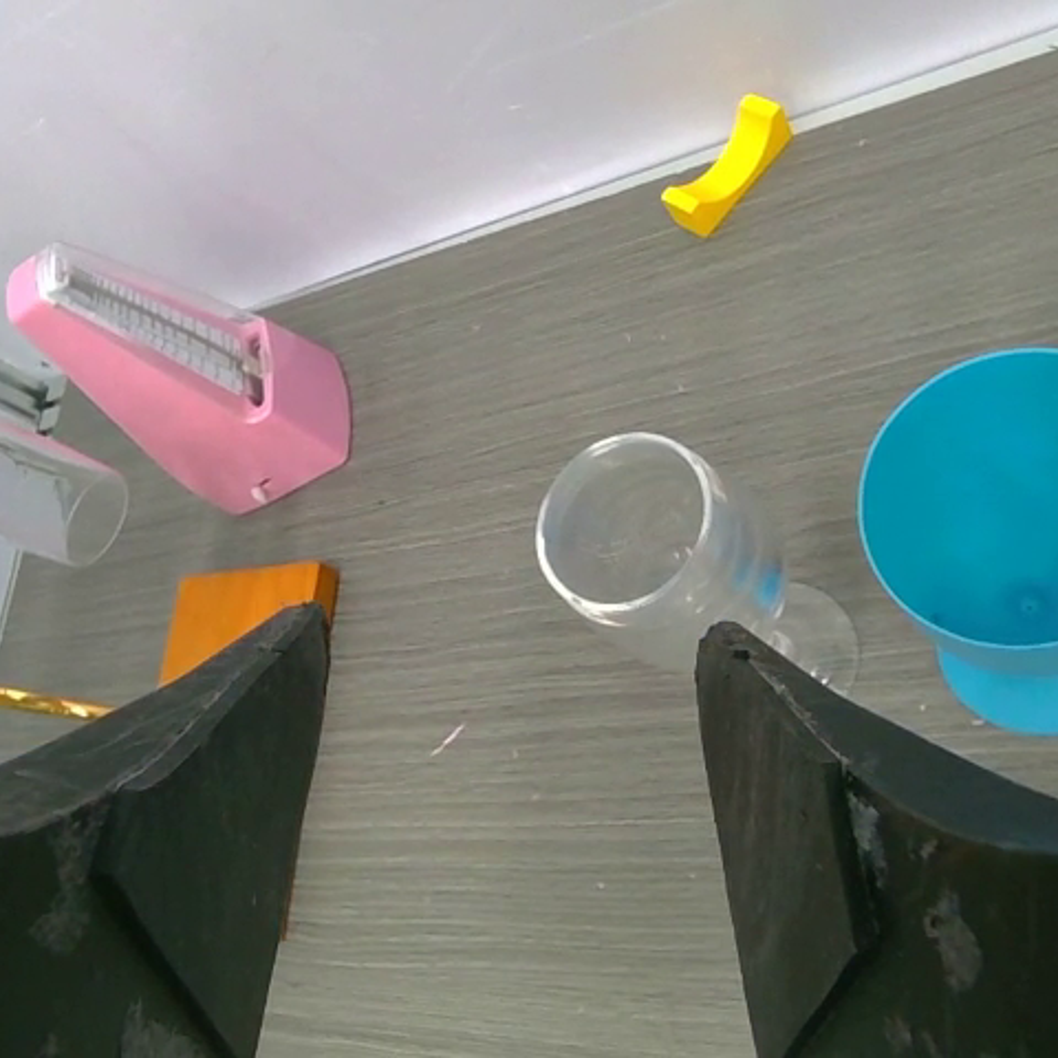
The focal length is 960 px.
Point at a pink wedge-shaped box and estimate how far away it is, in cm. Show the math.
Position in the image: (212, 384)
Opposite edges: (8, 296), (343, 463)
Size in pixels = sqrt((343 - 8)^2 + (463 - 296)^2) = 374 px
Physical size ≈ 20.8 cm
Distance = focal length * physical size / size in pixels = 960 * 20.8 / 374 = 53.4 cm
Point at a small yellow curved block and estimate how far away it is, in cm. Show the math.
Position in the image: (697, 199)
Opposite edges: (678, 224), (778, 106)
Size in pixels = sqrt((778 - 678)^2 + (224 - 106)^2) = 155 px
Physical size ≈ 8.0 cm
Distance = focal length * physical size / size in pixels = 960 * 8.0 / 155 = 49.5 cm
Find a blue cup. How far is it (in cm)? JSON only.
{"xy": [1037, 472], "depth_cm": 30.3}
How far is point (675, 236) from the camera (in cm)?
54.6
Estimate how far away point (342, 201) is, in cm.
63.2
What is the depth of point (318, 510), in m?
0.611
